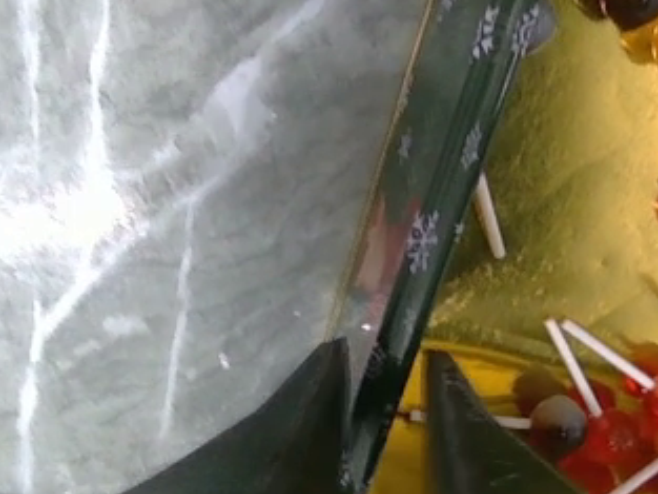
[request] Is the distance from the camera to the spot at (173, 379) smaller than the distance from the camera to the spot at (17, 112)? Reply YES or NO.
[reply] NO
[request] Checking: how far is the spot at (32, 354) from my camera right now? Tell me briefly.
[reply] The spot at (32, 354) sits about 18.6 cm away.
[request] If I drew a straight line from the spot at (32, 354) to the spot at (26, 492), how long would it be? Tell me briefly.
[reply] Best guess: 3.7 cm.
